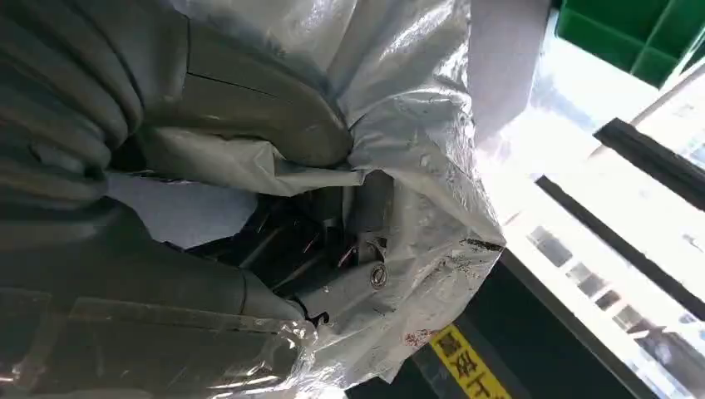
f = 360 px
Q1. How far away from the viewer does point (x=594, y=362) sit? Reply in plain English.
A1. The camera is 19.4 centimetres from point (x=594, y=362).

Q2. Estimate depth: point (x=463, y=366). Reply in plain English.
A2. Close to 20.8 centimetres.

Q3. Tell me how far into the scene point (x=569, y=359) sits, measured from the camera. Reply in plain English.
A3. Around 19.8 centimetres.

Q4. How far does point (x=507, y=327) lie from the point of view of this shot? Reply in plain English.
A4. That's 21.2 centimetres.

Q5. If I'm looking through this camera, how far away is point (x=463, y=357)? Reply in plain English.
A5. Looks like 21.0 centimetres.

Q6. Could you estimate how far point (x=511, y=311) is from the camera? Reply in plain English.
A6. Somewhere near 21.6 centimetres.

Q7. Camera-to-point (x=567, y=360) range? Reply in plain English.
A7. It's roughly 19.8 centimetres from the lens.

